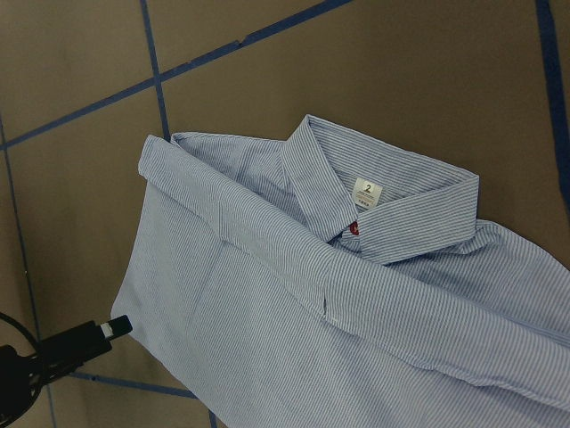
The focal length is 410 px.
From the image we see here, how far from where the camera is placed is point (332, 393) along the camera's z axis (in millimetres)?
395

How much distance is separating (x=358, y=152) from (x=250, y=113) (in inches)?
4.99

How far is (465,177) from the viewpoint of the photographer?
324 millimetres

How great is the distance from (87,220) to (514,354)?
0.55 m

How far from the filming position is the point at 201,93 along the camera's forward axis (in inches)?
17.99

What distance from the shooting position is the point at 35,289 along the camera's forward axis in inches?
27.16

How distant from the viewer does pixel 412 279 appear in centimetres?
33.7

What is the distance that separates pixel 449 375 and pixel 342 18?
0.32 metres

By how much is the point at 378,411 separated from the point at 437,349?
0.09m

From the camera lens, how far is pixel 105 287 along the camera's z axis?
0.59 m

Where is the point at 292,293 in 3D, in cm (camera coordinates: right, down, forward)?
(0.6, 8.1, 41.1)

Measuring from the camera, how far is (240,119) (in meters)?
0.43

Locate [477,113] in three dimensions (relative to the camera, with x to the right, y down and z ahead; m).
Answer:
(0.148, -0.076, 0.317)

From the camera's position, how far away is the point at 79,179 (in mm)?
591

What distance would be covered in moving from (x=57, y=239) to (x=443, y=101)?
586 mm

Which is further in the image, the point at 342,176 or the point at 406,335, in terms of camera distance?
the point at 342,176

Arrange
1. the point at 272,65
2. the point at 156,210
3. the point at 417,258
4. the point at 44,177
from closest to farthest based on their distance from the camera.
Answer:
the point at 417,258, the point at 272,65, the point at 156,210, the point at 44,177

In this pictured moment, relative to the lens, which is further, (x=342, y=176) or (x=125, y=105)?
(x=125, y=105)

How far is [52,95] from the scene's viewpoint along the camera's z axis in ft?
1.99

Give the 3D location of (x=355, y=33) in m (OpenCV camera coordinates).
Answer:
(0.061, -0.156, 0.359)

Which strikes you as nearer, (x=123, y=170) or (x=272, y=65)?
(x=272, y=65)

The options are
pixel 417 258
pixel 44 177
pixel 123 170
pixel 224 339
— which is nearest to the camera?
pixel 417 258

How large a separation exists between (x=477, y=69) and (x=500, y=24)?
3.4 cm
